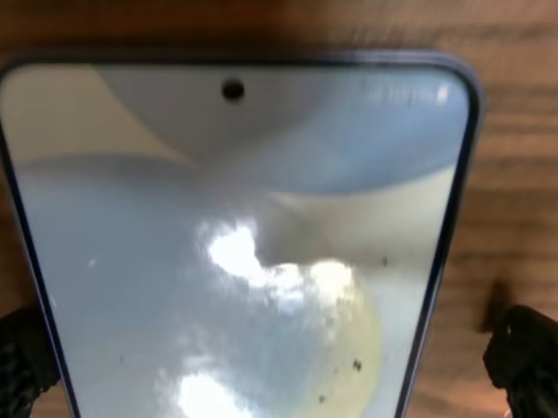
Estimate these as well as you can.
which direction should the robot hand go, and how much, to face the phone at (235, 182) straight on
0.3 centimeters left; 3.9 centimeters up
